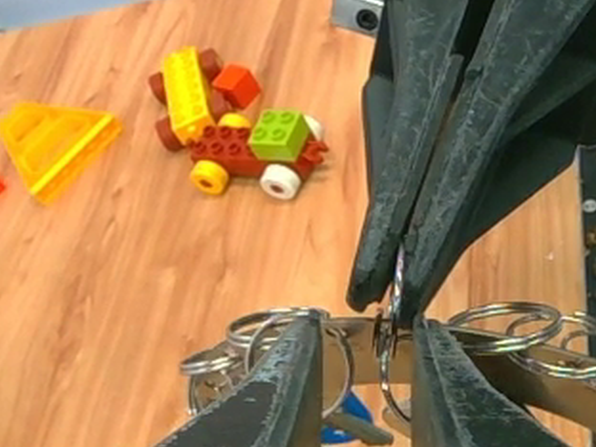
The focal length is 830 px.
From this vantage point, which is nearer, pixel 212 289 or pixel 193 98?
pixel 212 289

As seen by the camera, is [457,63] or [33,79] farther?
[33,79]

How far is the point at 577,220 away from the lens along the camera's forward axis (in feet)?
1.66

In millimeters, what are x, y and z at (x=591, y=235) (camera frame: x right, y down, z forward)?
(183, 8, 500)

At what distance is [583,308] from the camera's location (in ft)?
1.54

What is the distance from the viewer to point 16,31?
92.6 centimetres

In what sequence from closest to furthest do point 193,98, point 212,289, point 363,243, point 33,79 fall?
point 363,243 → point 212,289 → point 193,98 → point 33,79

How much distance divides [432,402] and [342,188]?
49.3cm

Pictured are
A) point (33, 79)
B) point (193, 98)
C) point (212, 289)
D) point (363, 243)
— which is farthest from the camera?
point (33, 79)

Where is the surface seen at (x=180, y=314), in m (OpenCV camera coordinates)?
(-0.080, 0.063, 0.584)

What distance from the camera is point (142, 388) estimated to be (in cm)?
55.7

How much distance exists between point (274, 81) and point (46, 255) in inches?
9.14

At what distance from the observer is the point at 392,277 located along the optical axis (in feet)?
0.50

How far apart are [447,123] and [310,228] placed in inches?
17.16

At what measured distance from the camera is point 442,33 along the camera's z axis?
14.9 cm

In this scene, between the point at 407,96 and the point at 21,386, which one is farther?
the point at 21,386

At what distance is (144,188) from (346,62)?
7.63 inches

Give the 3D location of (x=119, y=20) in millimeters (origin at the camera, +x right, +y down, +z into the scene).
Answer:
(-179, -206, 860)

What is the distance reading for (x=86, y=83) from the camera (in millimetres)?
808

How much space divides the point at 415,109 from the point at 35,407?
0.50 m

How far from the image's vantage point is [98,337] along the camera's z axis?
23.65 inches

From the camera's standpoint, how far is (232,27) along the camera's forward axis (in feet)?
2.54

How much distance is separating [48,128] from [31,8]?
290 mm
